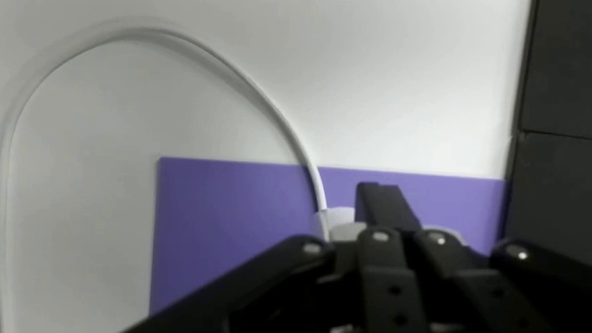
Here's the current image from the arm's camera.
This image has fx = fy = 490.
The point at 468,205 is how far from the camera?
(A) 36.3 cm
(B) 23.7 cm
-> A
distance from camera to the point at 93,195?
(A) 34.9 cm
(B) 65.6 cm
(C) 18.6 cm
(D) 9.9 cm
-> A
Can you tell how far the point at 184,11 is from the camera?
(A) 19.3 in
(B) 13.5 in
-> B
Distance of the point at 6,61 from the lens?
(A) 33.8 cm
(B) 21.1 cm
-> A
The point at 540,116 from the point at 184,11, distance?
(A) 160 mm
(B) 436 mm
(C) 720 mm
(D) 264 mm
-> D
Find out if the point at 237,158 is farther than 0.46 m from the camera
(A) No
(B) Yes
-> A
